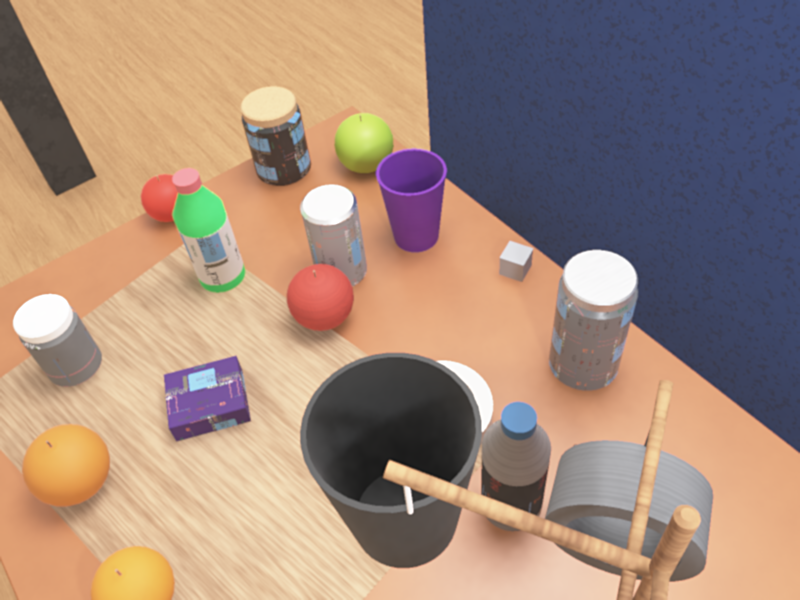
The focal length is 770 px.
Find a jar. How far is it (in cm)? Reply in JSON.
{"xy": [276, 136], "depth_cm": 102.2}
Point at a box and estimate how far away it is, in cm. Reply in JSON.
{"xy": [206, 398], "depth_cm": 83.7}
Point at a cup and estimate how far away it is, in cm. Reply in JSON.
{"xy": [413, 209], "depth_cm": 92.2}
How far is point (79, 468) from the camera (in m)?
0.756
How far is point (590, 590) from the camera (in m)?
0.708
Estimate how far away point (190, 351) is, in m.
0.918
